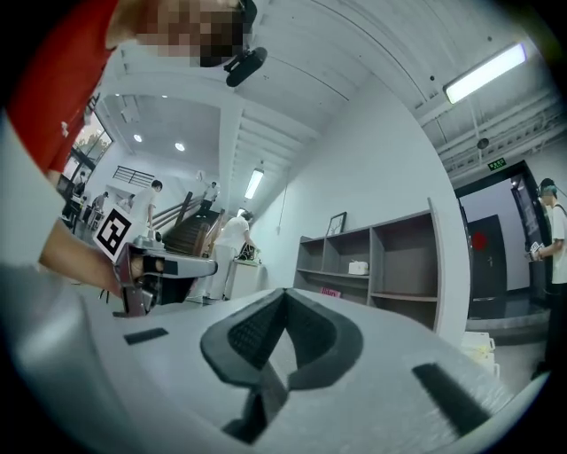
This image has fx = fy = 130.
closer to camera: the point at column 399, row 191 or the point at column 352, row 250? Answer: The point at column 399, row 191.
how far between the point at column 352, row 250 and the point at column 345, row 155 Answer: 83.0 cm.
Camera-to-point at column 266, row 278 range? Answer: 207.3 cm.
What's the depth to the point at column 337, row 152? Answer: 115.1 cm.
Under 50 cm from the camera, the point at column 345, row 155? Answer: No.
For the log: distance between the point at column 337, row 152 and the point at column 384, row 250? Answer: 101.7 cm.
Please report the distance between the lens and the point at column 384, row 250. Answer: 53.0 cm.
